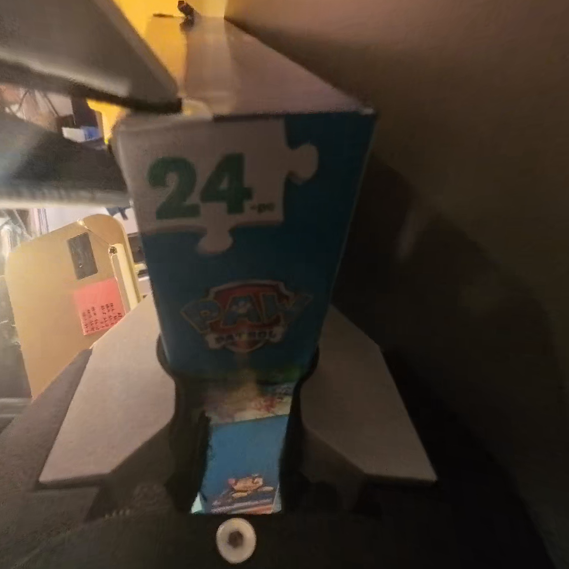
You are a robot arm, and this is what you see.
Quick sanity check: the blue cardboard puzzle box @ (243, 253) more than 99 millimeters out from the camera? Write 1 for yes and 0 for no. 0
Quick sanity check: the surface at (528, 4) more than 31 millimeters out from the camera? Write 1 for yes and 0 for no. 1
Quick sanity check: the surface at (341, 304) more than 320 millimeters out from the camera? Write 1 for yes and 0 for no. 0
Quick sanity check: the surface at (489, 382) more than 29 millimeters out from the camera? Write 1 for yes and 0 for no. 1
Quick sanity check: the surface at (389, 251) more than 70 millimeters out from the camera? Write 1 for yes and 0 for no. 1
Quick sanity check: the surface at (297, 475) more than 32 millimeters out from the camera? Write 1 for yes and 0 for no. 1
